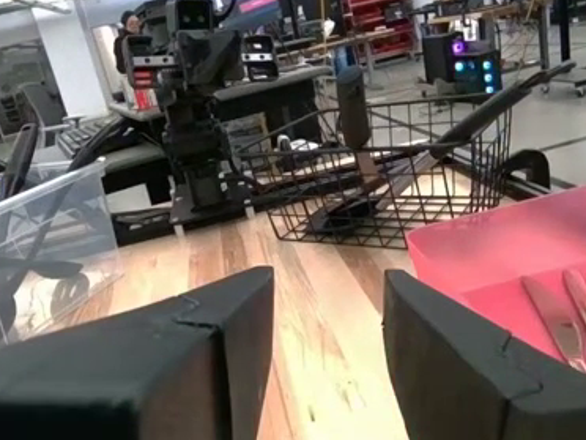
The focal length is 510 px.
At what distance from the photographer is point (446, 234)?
442 millimetres

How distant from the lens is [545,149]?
3436 mm

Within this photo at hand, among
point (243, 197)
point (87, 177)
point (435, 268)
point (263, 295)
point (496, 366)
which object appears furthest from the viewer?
point (243, 197)

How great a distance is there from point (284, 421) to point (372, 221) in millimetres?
332

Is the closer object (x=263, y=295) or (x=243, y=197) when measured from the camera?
(x=263, y=295)

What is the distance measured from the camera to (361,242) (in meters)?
0.593

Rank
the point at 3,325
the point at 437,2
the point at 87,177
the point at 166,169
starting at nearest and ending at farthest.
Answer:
1. the point at 3,325
2. the point at 87,177
3. the point at 166,169
4. the point at 437,2

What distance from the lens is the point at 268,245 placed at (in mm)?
637

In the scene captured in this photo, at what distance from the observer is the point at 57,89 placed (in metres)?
5.085

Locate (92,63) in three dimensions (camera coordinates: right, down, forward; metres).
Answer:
(-2.061, -1.598, 5.128)

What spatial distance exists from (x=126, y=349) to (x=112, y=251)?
2.044ft

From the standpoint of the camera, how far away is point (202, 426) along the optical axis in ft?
0.166

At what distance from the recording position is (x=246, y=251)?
2.081 feet

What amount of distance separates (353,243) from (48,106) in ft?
17.029

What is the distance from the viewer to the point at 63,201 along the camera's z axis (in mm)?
559

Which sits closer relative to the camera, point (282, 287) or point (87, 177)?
point (282, 287)

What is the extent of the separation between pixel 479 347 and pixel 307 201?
0.692 metres

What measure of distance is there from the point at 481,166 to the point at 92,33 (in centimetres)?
527.3

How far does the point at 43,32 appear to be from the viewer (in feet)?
16.101

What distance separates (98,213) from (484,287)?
0.439 meters

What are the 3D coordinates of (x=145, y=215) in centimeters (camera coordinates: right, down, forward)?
(-23.4, -0.8, 80.6)

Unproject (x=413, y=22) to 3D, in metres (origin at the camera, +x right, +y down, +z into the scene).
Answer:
(1.262, -2.070, 5.343)

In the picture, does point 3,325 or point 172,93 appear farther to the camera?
point 172,93
